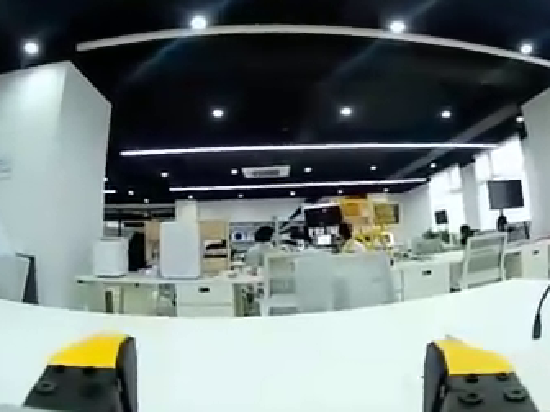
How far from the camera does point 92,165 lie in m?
3.073

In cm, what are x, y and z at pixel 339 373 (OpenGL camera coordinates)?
(10.3, -27.2, -50.6)

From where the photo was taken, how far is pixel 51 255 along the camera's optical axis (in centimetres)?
224.9

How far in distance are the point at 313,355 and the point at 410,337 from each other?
0.210m

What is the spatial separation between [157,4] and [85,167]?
1653mm

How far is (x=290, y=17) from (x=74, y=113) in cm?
215.0

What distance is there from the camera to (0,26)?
224.0 cm

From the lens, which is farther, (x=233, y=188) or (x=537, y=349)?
(x=233, y=188)

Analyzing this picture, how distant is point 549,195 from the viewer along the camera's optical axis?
339.4 centimetres

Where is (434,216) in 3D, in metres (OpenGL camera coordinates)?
(2.796, -0.226, -5.626)

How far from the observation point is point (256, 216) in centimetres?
563.6

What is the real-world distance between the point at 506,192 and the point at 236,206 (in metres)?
4.042

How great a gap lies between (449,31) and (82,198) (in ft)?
13.005

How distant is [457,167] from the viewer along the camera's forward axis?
18.354ft

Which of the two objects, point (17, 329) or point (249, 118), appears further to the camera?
point (249, 118)

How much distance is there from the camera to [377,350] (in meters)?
0.596

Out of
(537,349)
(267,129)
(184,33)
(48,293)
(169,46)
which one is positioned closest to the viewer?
(537,349)

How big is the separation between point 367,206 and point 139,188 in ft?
13.197

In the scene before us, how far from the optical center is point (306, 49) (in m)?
3.305

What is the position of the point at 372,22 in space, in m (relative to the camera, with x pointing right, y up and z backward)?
(0.929, 1.718, -2.838)

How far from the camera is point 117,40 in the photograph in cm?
254.5

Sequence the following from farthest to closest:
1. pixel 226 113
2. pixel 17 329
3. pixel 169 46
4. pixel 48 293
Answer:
pixel 226 113 > pixel 169 46 > pixel 48 293 > pixel 17 329

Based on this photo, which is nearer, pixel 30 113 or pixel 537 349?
pixel 537 349
